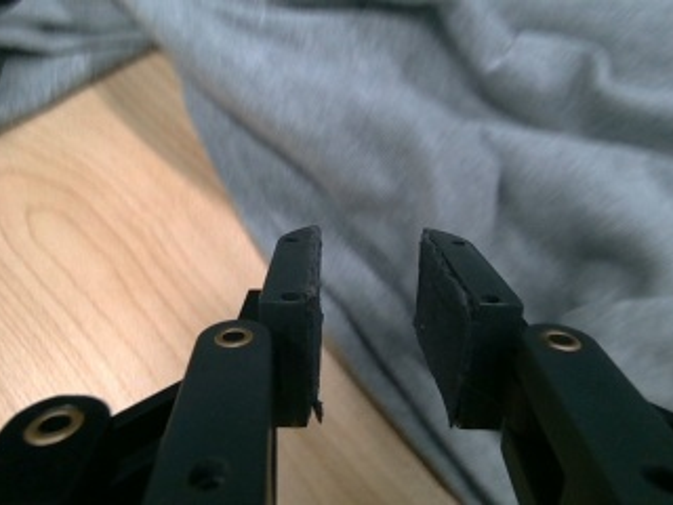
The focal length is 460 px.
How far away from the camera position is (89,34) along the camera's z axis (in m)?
0.173

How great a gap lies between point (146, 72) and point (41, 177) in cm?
5.6

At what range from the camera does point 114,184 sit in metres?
0.149

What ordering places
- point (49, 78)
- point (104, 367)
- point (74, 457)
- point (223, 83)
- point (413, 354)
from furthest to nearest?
point (49, 78) → point (223, 83) → point (104, 367) → point (413, 354) → point (74, 457)

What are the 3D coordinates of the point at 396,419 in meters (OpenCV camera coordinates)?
(0.015, 0.042, 0.115)

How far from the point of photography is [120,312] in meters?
0.129

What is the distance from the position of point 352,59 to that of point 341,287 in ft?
0.292

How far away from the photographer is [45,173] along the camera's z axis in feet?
0.496

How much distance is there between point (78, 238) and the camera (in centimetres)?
14.0

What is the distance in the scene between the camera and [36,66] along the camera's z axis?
0.168 m

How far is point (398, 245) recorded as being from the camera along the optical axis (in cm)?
11.0

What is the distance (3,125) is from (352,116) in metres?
0.125

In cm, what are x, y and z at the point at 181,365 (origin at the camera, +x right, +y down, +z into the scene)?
(-4.1, 3.0, 12.2)

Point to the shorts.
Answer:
(570, 135)

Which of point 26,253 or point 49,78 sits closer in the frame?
point 26,253

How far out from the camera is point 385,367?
0.340ft

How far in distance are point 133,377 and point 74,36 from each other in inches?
5.27

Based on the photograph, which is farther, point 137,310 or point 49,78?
point 49,78
